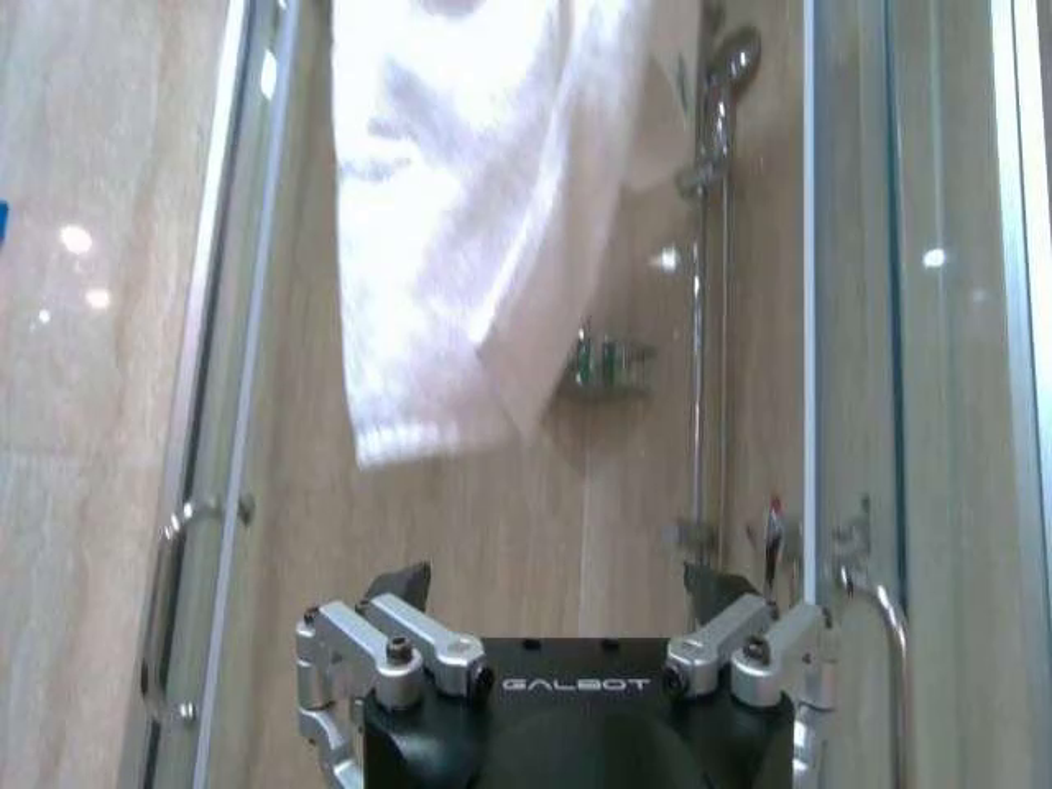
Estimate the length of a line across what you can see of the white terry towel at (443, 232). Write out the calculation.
Physical size ≈ 15.8 cm
Opposite edges: (339, 232), (607, 232)
Size in pixels = 607 − 339 = 268 px
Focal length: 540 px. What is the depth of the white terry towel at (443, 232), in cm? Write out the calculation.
Depth = focal length × physical size / size in pixels = 540 × 15.8 / 268 = 31.8 cm
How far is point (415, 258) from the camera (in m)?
0.297
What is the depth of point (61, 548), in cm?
77.6
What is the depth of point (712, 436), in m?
1.005
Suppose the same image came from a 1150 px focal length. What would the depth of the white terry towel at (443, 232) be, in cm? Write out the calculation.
Depth = focal length × physical size / size in pixels = 1150 × 15.8 / 268 = 67.8 cm
